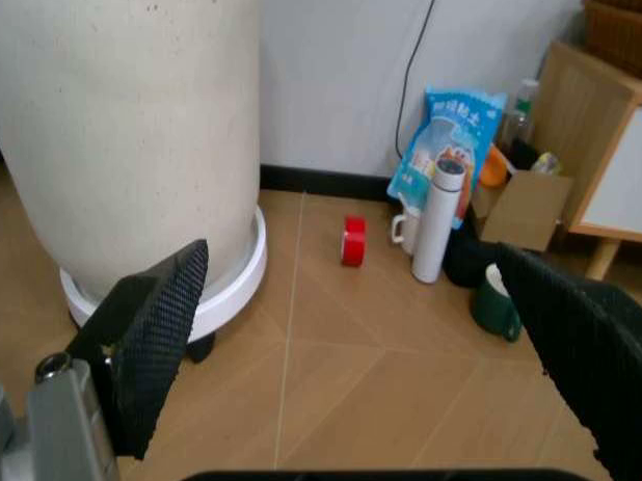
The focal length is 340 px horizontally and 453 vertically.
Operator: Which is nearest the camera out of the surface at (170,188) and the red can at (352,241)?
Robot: the surface at (170,188)
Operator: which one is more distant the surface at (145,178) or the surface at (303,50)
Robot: the surface at (303,50)
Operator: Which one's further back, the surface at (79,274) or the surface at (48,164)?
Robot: the surface at (79,274)
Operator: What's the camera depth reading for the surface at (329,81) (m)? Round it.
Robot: 0.92 m
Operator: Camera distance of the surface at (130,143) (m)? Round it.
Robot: 0.41 m
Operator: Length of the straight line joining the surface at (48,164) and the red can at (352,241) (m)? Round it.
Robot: 0.58 m
